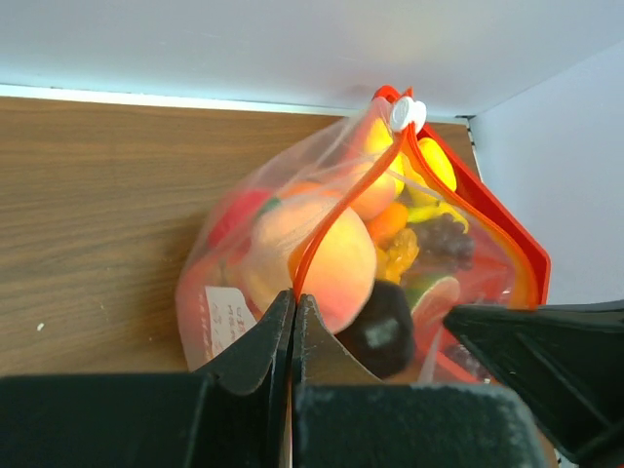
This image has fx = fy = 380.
What is the depth value of the surface at <519, 73>? Round it.
Answer:
The z-distance from the camera to the surface at <519, 73> is 63 centimetres.
how far between the surface at <264, 52> and the surface at <519, 73>
Round it.
Answer:
In the real scene, the surface at <264, 52> and the surface at <519, 73> are separated by 46 centimetres, point to point.
Depth estimate for the surface at <592, 231>, please. Round it.
Answer:
The distance from the camera to the surface at <592, 231> comes out to 65 centimetres.
From where this photo was taken, how far away is the surface at <537, 359>? Round it.
Answer:
In camera coordinates, the surface at <537, 359> has a depth of 18 centimetres.
Depth reading at the surface at <308, 43>? Round it.
Answer:
Seen from the camera, the surface at <308, 43> lies at a depth of 41 centimetres.
In terms of distance to the camera, which is greater: the surface at <264, 52> or the surface at <602, 292>?
Answer:
Measured from the camera, the farther of the surface at <264, 52> and the surface at <602, 292> is the surface at <602, 292>.
is the camera less than 70 centimetres away from the surface at <39, 340>
Reply YES or NO.
Answer:
YES.
